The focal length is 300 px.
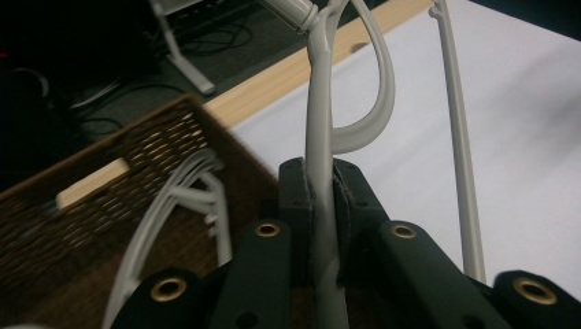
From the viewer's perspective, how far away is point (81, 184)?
0.379m

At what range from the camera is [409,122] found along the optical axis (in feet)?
1.370

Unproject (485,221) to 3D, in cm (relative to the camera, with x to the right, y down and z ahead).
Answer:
(21.9, 6.4, 32.8)

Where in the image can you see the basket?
(103, 185)

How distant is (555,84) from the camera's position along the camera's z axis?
43.8 cm

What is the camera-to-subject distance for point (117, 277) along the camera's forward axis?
31.1 centimetres

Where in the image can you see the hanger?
[319,124]

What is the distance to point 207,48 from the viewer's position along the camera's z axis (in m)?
1.769

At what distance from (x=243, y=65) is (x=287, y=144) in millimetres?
1375

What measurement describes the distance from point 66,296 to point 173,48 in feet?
5.079

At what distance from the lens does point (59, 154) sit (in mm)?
1178

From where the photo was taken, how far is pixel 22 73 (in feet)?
4.041

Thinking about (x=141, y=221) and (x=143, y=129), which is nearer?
(x=143, y=129)

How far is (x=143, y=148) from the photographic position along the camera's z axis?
12.23 inches

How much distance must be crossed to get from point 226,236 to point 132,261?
0.310ft

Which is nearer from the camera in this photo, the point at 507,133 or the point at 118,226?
the point at 118,226

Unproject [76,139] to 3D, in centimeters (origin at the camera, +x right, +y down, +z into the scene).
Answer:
(-93.3, -10.8, 128.9)

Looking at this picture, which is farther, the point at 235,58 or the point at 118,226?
the point at 235,58

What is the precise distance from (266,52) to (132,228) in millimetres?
1540
